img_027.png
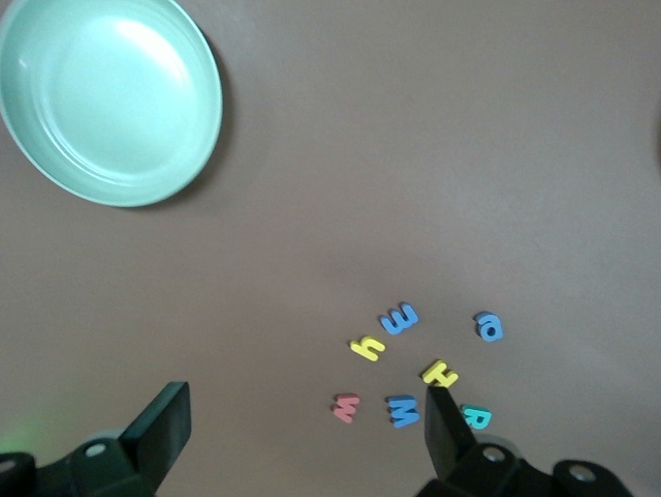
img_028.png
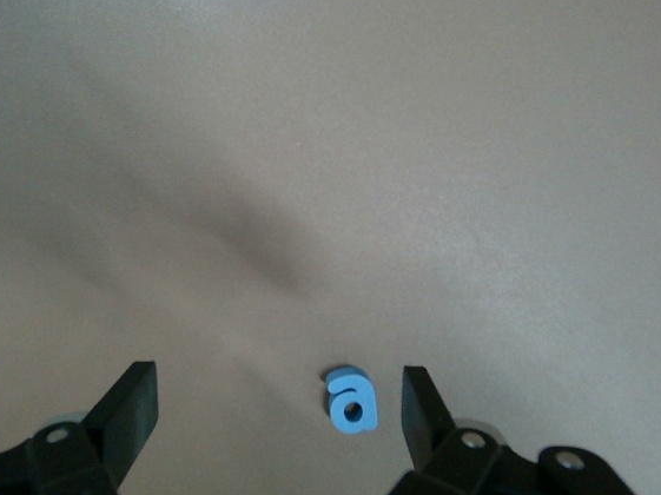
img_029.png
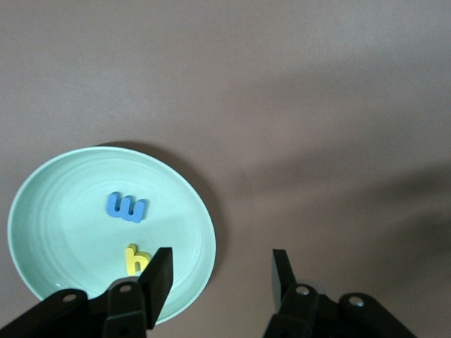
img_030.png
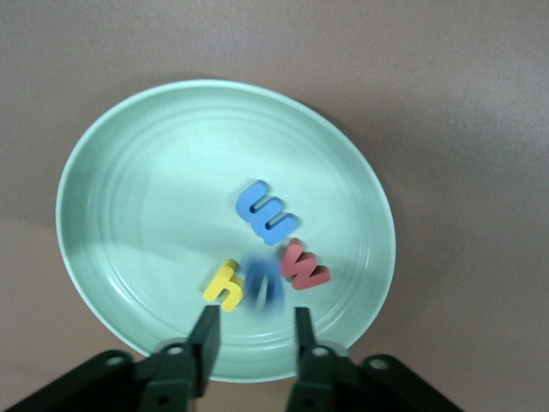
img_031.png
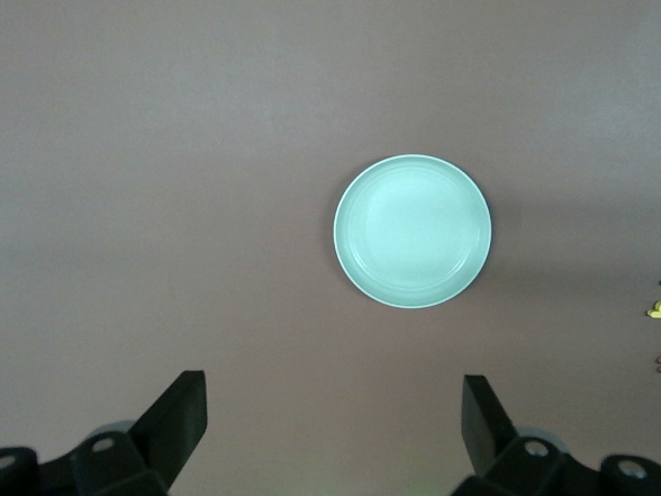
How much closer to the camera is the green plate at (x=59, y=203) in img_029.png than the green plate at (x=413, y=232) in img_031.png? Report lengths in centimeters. 28.3 centimeters
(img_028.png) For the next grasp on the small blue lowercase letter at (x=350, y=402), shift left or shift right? Right
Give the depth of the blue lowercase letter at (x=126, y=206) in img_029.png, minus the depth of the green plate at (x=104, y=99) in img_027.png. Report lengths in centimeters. -8.8 centimeters
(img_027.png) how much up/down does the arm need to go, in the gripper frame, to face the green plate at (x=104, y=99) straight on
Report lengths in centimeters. 18.9 centimeters up
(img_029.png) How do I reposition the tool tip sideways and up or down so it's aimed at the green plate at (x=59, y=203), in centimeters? 17.3 centimeters to the left and 0.9 centimeters up
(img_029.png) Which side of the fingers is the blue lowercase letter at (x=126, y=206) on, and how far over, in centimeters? 10.4 centimeters to the left
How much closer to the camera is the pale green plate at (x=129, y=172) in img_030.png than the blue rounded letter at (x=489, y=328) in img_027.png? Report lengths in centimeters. 25.5 centimeters
